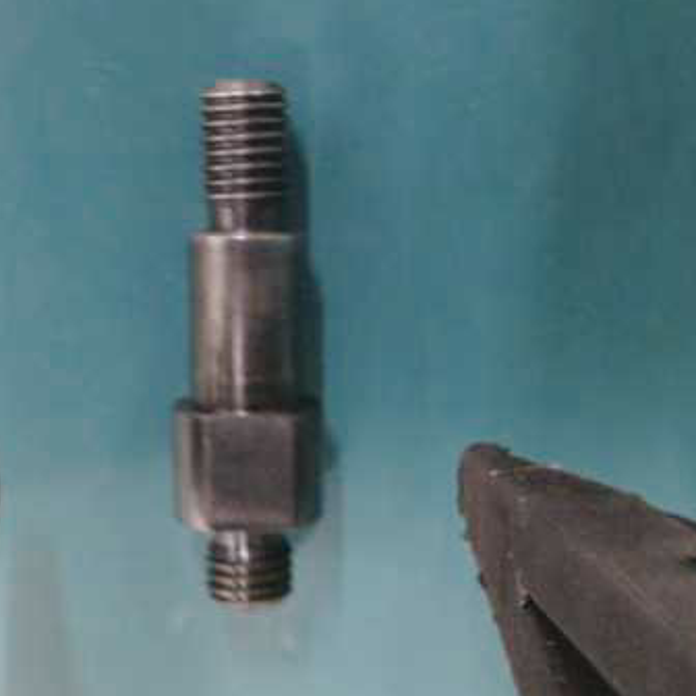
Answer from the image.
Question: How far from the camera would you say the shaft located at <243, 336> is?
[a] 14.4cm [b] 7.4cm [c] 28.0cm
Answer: a

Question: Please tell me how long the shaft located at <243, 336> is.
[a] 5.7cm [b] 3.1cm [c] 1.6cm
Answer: a

